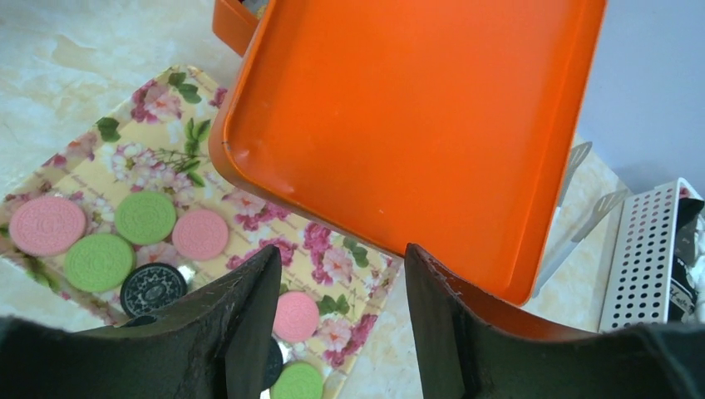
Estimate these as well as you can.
Would the green cookie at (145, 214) mostly fit inside a crop of the image's left half? yes
Of the left or right border of the picture, which does the green cookie sit nearer to? left
